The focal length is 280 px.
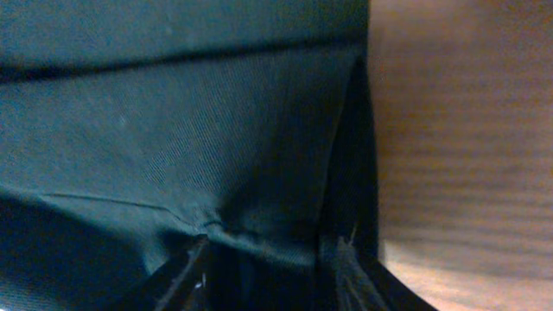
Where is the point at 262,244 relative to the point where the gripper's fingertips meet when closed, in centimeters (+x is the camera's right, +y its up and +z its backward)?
(-0.5, -0.2, -1.8)

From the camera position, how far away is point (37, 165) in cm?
12.4

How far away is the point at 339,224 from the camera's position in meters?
0.11

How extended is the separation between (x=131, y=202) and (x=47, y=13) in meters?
0.09

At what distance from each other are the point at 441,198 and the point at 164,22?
0.12 meters

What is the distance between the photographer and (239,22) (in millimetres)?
102

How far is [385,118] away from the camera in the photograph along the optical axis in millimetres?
96

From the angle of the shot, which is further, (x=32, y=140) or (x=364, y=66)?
(x=32, y=140)

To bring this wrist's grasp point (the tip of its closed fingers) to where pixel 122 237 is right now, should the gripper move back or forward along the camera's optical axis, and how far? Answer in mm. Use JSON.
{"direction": "forward", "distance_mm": 39}

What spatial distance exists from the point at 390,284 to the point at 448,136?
0.06m

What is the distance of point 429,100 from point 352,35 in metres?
0.03

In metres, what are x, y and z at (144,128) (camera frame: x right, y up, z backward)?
(-0.052, 0.011, -0.113)

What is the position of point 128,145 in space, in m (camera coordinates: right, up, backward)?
(-0.060, 0.004, -0.116)

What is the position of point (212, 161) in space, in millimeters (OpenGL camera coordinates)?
(-24, -3, -109)

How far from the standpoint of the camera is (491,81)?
3.37 inches

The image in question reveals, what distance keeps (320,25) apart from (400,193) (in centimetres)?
6.5

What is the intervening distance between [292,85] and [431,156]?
0.05m

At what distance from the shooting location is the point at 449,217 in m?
0.10

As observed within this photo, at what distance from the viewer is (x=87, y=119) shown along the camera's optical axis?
0.12m

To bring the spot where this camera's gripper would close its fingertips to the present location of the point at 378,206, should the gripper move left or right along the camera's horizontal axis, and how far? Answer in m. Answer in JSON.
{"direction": "right", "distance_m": 0.039}

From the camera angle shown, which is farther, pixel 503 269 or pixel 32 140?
pixel 32 140

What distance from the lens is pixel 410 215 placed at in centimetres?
10.0

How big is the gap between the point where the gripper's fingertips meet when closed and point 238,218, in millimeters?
25

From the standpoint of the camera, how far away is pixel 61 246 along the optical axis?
13.1cm
